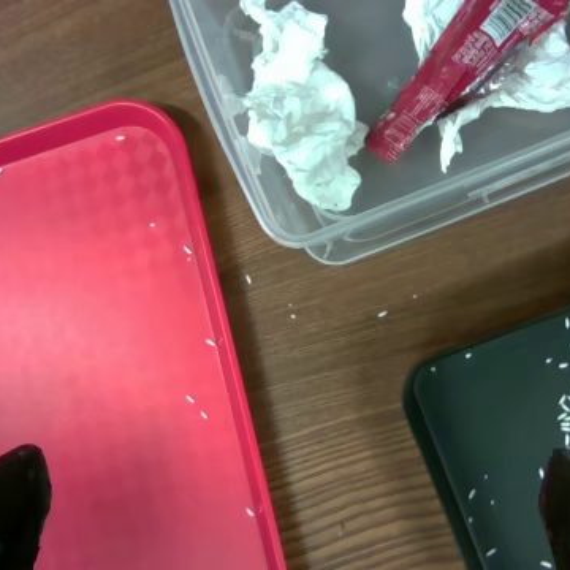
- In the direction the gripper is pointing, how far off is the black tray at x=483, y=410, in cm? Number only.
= 18.2
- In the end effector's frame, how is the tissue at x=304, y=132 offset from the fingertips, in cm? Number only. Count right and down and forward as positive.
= 0.4, -2.8, 23.2
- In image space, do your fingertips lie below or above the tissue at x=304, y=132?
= below
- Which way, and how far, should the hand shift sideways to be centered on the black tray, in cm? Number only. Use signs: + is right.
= 11.5
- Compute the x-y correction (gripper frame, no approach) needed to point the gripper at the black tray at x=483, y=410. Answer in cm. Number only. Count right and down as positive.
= 11.5, 13.0
